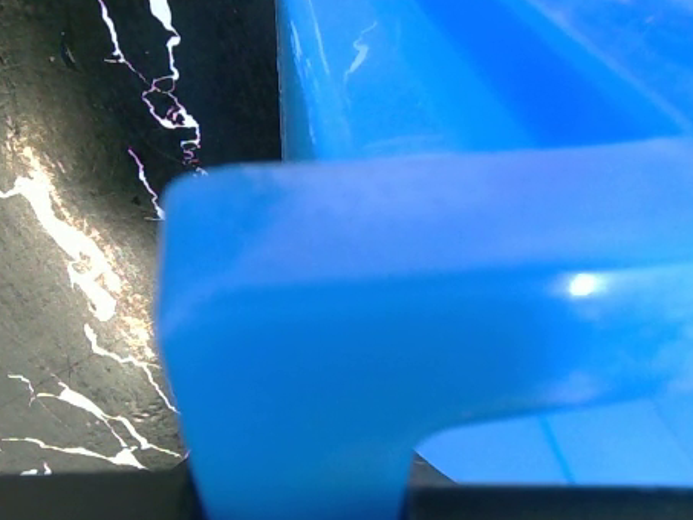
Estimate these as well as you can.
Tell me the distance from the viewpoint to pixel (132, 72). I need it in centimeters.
The distance between the lens and pixel (132, 72) is 17.4 cm.
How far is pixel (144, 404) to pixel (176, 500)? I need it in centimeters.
Taking depth into account, pixel (144, 404) and pixel (176, 500) are 18.3 cm apart.
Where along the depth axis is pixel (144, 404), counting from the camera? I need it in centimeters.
In camera coordinates, pixel (144, 404) has a depth of 21.5 cm.
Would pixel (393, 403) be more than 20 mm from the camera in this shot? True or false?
true
